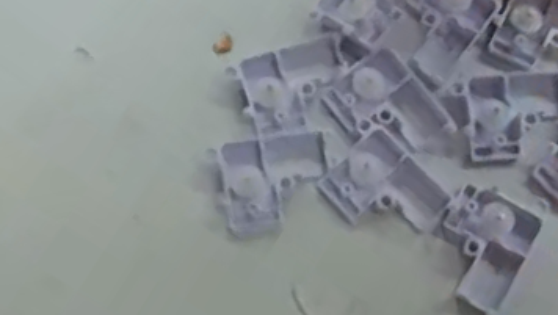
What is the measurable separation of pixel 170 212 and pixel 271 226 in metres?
0.042

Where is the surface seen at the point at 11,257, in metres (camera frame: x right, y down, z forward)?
(-0.109, 0.041, 0.364)

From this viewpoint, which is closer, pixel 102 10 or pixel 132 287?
pixel 132 287

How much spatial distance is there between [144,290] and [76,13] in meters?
0.128

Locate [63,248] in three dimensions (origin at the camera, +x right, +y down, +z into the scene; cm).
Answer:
(-8.8, 3.7, 36.5)

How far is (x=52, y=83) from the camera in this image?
38.5 cm

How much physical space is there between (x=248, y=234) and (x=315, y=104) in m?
0.062

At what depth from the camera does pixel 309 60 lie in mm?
384

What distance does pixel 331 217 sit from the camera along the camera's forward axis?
1.219 feet

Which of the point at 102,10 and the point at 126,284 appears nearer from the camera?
the point at 126,284

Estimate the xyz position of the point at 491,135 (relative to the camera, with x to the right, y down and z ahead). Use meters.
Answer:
(0.090, -0.009, 0.379)

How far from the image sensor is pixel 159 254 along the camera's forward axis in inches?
14.37

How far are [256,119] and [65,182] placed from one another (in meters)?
0.083

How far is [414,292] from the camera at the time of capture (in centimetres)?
36.6

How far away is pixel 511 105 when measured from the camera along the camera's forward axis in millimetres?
379

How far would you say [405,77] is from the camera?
380mm

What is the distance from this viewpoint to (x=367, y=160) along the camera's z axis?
14.31 inches

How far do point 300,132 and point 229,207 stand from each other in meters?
0.044

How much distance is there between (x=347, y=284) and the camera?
0.367 meters

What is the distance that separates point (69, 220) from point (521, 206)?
18.5 cm
